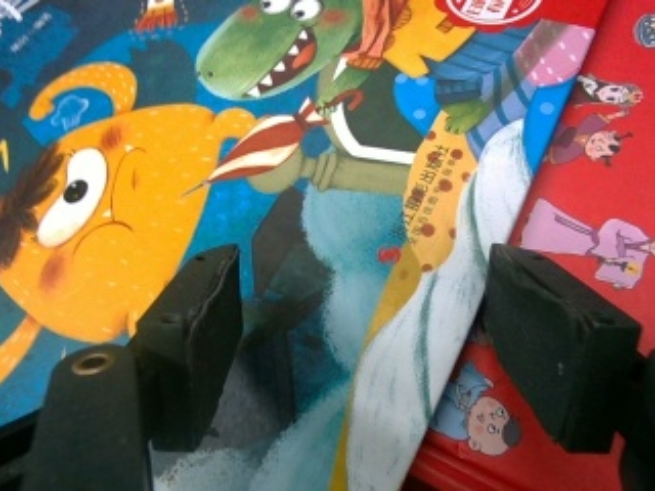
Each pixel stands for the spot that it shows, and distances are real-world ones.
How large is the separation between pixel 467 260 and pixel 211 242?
67 mm

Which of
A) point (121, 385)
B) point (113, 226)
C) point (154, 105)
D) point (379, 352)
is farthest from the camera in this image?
point (154, 105)

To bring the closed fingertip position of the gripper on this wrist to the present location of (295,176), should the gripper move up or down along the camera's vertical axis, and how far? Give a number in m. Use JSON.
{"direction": "up", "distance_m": 0.027}

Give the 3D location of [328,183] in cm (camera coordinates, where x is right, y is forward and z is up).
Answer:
(0.0, 11.8, 1.7)

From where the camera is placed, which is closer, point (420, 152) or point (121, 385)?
point (121, 385)

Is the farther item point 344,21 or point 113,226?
point 344,21

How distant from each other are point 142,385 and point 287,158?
8.0cm

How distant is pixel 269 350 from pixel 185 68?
4.74 inches

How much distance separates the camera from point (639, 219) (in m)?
0.11

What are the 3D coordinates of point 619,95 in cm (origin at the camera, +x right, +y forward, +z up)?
(8.3, 12.7, 4.3)

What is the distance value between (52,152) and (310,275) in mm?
125

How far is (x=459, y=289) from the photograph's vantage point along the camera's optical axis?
0.09 metres

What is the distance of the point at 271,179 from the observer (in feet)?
0.41

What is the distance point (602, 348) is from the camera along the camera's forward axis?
6.3 centimetres

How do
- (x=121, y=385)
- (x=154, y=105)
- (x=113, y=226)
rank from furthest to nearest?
(x=154, y=105), (x=113, y=226), (x=121, y=385)

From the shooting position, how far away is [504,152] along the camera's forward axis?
0.10 metres

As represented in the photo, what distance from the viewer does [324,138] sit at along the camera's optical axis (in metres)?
0.13

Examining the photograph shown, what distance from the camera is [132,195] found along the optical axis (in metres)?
0.14

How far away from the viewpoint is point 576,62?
0.13 metres

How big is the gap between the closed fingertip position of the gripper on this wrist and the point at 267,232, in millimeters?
26

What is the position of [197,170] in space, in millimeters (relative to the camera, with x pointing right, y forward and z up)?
(-41, 138, 23)

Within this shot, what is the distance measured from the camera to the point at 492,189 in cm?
10.1

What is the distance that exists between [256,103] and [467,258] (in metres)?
0.09

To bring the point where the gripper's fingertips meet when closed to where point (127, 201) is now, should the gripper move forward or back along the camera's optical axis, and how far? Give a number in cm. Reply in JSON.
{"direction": "forward", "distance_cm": 2.8}

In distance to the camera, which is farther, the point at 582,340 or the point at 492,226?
the point at 492,226

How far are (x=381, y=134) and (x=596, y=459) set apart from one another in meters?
0.09

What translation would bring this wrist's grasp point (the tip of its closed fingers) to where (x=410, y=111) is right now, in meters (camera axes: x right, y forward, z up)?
(0.015, 0.011, 0.045)
